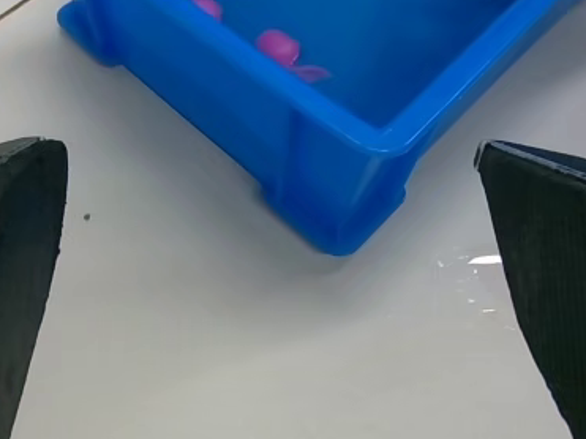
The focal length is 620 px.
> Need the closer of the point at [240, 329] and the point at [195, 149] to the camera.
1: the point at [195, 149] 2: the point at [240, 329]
2
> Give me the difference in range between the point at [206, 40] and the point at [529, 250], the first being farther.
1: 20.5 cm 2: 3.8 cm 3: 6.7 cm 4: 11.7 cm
4
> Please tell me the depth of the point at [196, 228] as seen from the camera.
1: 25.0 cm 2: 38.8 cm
1
